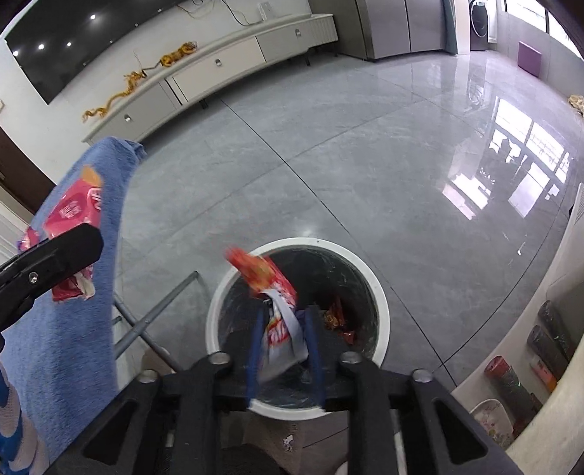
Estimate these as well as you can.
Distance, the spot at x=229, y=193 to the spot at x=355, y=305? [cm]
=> Straight line: 64.0 cm.
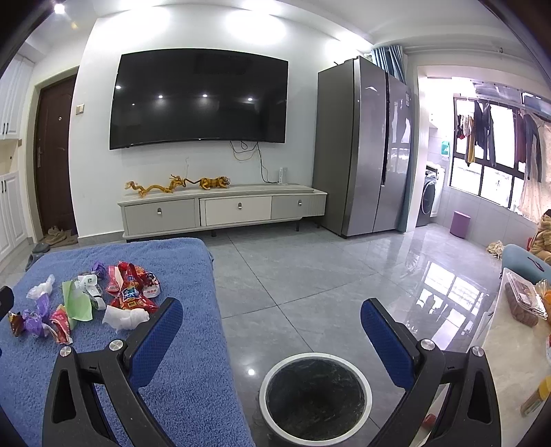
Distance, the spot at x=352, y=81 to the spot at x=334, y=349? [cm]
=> Straight line: 201.7 cm.
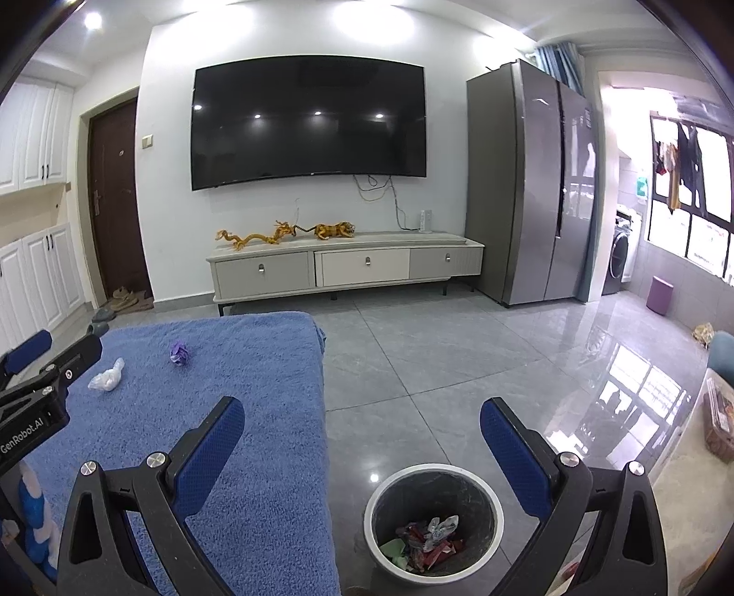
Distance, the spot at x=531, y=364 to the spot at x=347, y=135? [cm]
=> Straight line: 171.4 cm.
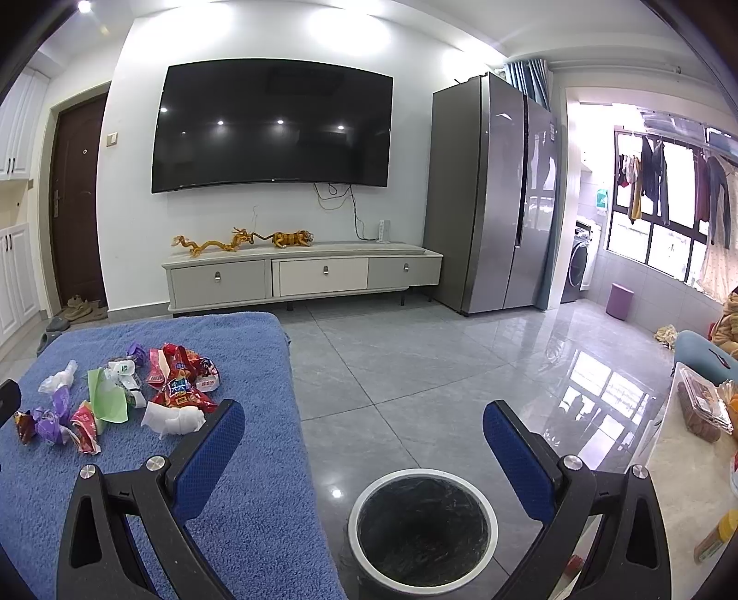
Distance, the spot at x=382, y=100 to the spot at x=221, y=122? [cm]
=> Straight line: 109.2 cm.
